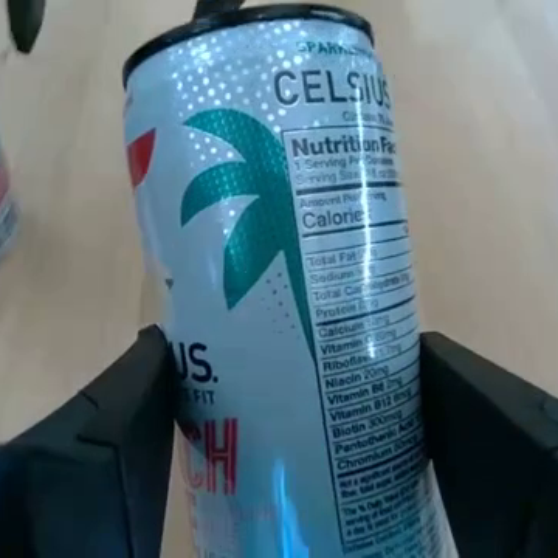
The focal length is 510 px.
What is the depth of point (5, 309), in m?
0.22
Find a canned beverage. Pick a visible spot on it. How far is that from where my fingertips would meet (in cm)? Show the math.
Where the fingertips would meet: at (292, 361), depth ≈ 10.9 cm
Canned beverage: at (262, 154), depth ≈ 8.3 cm
Forward = object depth − fingertip depth = 8.3 − 10.9 = -2.6 cm
Right of the fingertips ≈ -0.7 cm
Down from the fingertips ≈ -3.8 cm
Total distance = √(forward² + right² + down²) = √((-2.6)² + (-0.7)² + (-3.8)²) = 4.7 cm
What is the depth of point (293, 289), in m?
0.08
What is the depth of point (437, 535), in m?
0.10
